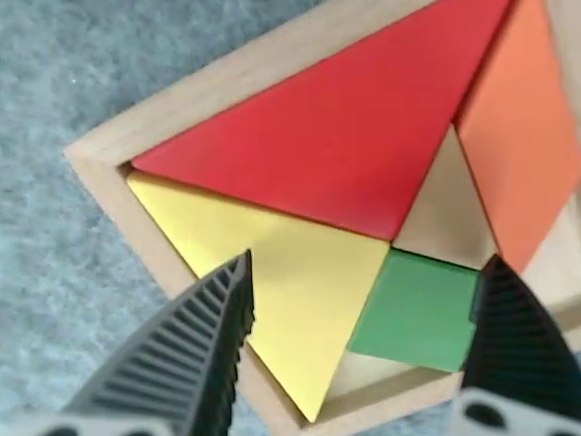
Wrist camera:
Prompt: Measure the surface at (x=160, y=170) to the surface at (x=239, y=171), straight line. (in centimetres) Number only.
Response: 1.8

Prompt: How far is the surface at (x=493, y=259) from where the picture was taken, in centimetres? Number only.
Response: 11.2

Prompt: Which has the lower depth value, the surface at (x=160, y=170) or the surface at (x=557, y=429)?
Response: surface at (x=557, y=429)

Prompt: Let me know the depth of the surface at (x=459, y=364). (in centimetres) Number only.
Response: 13.9

